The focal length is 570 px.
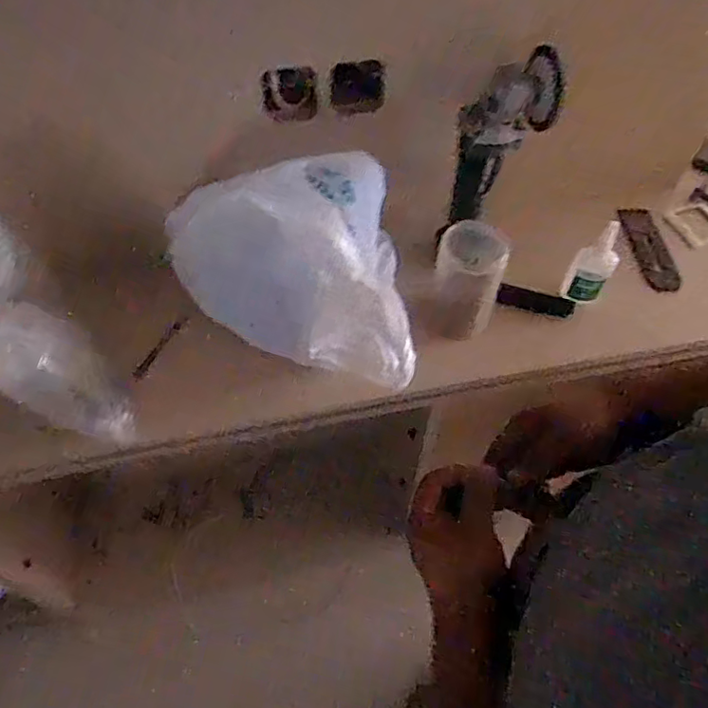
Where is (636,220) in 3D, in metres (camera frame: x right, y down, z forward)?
(0.466, -0.220, 0.937)

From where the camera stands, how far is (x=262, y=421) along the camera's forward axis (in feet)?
2.56

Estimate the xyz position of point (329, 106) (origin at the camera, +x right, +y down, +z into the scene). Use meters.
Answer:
(-0.033, -0.336, 0.770)

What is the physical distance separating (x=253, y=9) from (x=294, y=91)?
0.12 m

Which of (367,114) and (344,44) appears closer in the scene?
(344,44)

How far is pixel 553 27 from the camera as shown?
1.21 metres

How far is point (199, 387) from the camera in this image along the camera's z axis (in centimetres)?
76.4

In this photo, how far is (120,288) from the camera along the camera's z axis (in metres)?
0.73

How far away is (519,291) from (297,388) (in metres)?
0.35

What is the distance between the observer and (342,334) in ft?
2.17

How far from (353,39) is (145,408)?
538 mm

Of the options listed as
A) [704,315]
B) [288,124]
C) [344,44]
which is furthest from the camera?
[704,315]

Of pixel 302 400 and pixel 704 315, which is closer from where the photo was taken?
pixel 302 400

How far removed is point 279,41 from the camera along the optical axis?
682 millimetres

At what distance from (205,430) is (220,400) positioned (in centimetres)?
4.5

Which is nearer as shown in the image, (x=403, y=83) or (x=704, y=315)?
(x=403, y=83)

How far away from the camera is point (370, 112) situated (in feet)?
2.59

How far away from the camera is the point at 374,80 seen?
2.464 ft

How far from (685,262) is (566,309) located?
308 mm

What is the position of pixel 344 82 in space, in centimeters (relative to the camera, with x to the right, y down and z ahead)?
(-1.2, -35.8, 74.7)

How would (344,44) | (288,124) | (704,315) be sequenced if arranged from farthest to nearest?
1. (704,315)
2. (288,124)
3. (344,44)

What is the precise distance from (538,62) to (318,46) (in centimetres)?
27.0

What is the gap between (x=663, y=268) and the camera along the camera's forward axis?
0.89 m
